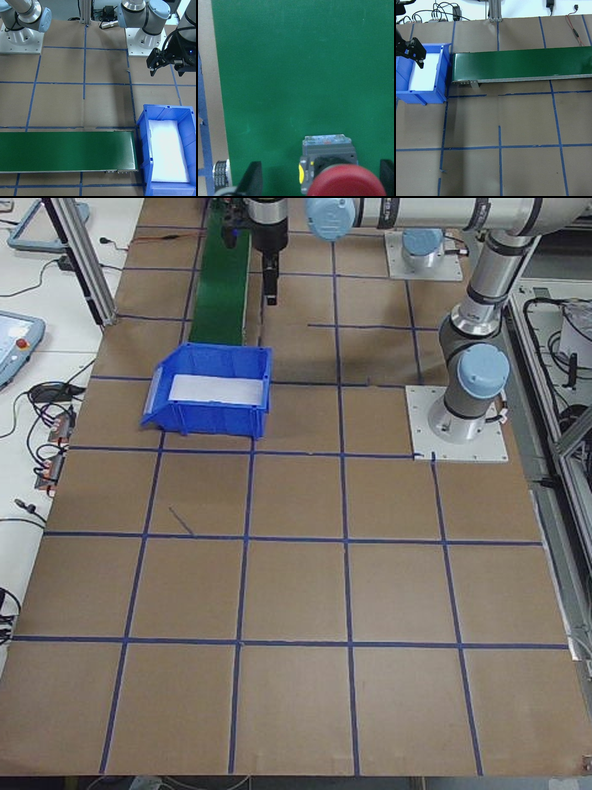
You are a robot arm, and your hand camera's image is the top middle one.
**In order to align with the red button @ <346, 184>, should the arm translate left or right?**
Right

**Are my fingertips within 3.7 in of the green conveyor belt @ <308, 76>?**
Yes

